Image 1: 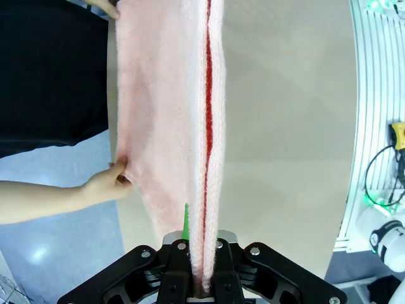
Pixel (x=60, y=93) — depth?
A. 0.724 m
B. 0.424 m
B. 0.424 m
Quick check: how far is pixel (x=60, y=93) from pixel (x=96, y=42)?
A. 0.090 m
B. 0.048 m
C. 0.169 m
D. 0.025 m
C. 0.169 m
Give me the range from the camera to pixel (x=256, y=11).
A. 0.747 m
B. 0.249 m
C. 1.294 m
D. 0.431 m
D. 0.431 m
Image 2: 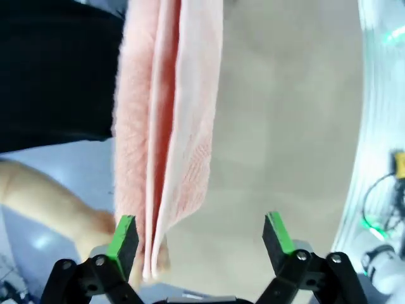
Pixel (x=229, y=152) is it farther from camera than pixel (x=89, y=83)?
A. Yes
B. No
A. Yes
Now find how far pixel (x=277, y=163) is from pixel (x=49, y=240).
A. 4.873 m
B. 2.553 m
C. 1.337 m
B. 2.553 m
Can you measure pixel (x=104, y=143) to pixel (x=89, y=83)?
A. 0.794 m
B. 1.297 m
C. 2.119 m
B. 1.297 m
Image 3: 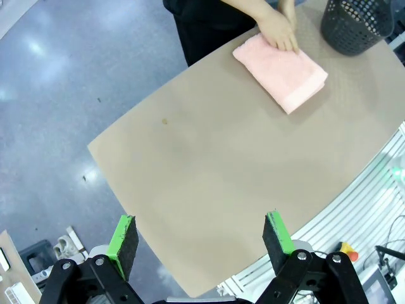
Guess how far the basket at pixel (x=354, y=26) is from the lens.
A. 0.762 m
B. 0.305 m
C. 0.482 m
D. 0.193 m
C. 0.482 m
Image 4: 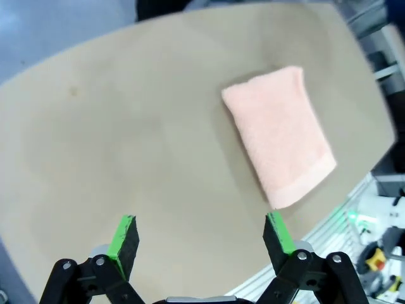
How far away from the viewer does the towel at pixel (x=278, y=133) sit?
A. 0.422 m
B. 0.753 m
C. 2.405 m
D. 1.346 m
A. 0.422 m
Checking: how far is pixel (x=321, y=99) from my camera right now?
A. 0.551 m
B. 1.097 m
A. 0.551 m
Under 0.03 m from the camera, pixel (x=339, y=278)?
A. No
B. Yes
A. No
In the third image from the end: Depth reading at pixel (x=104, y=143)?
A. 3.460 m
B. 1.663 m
B. 1.663 m
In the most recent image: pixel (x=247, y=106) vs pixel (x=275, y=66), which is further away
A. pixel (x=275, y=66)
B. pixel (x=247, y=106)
A. pixel (x=275, y=66)
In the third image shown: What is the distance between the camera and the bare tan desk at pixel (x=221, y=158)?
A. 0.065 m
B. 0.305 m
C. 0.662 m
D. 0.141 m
C. 0.662 m
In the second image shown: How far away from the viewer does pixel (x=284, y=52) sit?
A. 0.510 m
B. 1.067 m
A. 0.510 m
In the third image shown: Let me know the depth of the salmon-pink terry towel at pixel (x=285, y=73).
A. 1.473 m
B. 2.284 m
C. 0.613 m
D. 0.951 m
C. 0.613 m
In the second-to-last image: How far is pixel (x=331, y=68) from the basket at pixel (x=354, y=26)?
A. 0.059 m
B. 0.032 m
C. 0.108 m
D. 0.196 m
D. 0.196 m
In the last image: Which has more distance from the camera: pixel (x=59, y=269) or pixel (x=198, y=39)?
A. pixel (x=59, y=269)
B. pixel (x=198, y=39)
B. pixel (x=198, y=39)
